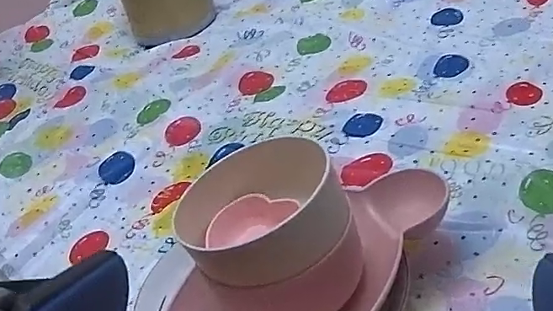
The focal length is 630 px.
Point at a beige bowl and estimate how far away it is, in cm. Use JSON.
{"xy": [296, 170], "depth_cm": 42.9}
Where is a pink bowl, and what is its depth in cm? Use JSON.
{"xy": [292, 303], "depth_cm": 37.7}
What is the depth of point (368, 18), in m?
0.864
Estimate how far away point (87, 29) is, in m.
1.013
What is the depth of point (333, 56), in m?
0.792
